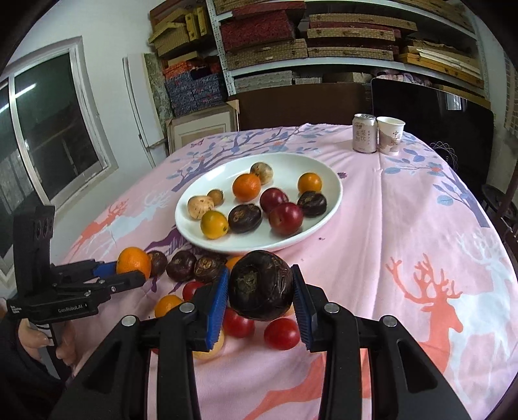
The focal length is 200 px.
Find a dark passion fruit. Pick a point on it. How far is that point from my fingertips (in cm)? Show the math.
Where the fingertips would meet: pixel (262, 275), depth ≈ 12.9 cm
Dark passion fruit: pixel (245, 217), depth ≈ 25.7 cm
Ahead = object depth − fingertip depth = 25.7 − 12.9 = 12.8 cm
Right of the fingertips ≈ -2.0 cm
Down from the fingertips ≈ -3.9 cm
Straight-line distance = √(ahead² + right² + down²) = √(12.8² + (-2.0)² + (-3.9)²) = 13.5 cm
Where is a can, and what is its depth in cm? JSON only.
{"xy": [364, 123], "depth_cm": 37.6}
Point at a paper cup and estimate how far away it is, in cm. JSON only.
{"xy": [391, 127], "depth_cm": 34.2}
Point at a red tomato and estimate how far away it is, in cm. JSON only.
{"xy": [187, 289], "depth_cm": 18.7}
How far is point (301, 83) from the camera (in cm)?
103.6
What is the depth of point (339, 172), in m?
0.366
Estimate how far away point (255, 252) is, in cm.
11.5
